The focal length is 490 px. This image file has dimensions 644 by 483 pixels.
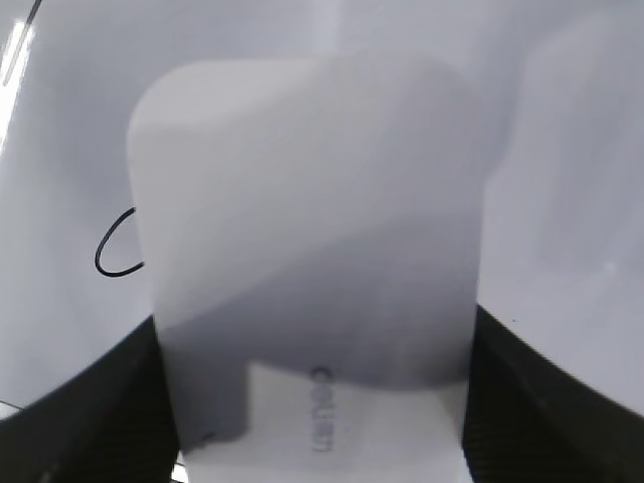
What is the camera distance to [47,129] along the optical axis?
9.11 inches

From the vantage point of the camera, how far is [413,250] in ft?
0.290

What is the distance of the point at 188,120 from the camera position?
0.082 meters

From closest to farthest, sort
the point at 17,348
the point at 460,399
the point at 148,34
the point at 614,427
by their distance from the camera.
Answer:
1. the point at 614,427
2. the point at 460,399
3. the point at 148,34
4. the point at 17,348

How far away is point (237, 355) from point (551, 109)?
0.644 feet

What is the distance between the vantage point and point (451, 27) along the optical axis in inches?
8.69

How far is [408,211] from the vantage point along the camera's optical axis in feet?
0.282

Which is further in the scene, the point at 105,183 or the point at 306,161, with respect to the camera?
the point at 105,183

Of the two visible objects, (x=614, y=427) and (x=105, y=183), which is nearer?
(x=614, y=427)

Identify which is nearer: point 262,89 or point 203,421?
point 262,89

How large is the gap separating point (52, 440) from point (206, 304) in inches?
1.26

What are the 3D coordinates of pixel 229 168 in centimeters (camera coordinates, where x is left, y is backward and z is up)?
(1.6, -8.4, 0.9)

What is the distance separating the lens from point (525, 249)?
24.4cm

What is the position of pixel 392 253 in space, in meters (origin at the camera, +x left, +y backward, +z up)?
(-0.012, -0.088, -0.005)

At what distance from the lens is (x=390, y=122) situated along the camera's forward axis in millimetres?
81

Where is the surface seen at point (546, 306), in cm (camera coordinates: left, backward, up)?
(-11.3, -25.1, -4.2)

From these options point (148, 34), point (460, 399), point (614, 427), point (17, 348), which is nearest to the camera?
point (614, 427)

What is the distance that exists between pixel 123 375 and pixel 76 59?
0.189 m

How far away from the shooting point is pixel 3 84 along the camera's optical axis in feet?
0.741

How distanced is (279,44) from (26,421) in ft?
0.615

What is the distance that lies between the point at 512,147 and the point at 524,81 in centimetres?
3.0

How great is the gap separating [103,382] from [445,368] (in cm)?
6.2

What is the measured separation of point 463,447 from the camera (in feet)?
0.341
